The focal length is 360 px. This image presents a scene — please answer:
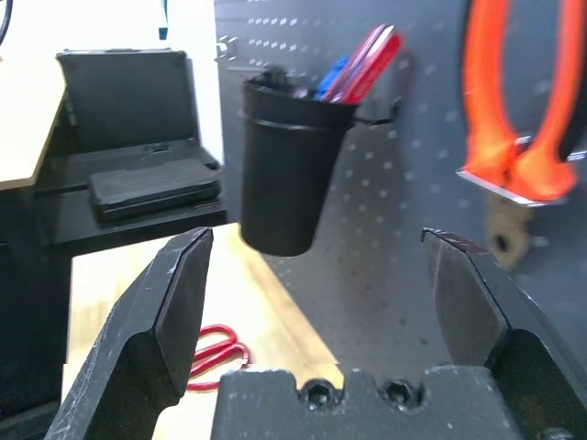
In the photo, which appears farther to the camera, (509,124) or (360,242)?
(360,242)

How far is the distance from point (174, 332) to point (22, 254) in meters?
0.720

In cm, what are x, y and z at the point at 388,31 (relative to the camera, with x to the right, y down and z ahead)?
(6.3, -12.0, 23.2)

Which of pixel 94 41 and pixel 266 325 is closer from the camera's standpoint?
pixel 266 325

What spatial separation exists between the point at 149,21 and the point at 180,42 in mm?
252

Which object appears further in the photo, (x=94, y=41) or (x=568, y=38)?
(x=94, y=41)

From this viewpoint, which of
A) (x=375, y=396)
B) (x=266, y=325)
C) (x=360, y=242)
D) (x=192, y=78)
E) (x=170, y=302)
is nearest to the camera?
(x=375, y=396)

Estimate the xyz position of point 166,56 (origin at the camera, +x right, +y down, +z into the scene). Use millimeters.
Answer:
(-474, -624, 1390)

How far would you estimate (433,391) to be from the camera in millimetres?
57

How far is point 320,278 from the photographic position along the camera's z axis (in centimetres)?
42.9

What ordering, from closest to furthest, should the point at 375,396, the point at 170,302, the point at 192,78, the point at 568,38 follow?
the point at 375,396
the point at 170,302
the point at 568,38
the point at 192,78

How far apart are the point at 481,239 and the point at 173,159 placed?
1.241m

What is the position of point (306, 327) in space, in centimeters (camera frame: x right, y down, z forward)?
(2.2, 14.4, 47.9)

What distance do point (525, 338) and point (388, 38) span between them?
0.696 feet

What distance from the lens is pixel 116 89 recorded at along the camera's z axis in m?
1.359

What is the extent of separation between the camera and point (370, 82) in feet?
0.808

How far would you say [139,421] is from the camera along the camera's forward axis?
80 mm

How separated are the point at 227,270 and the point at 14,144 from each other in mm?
547

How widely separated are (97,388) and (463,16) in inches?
9.52

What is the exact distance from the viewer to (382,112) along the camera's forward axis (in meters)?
0.279

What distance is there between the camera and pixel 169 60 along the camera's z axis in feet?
4.588

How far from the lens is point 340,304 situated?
39.7 centimetres

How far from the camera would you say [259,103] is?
23.1 cm
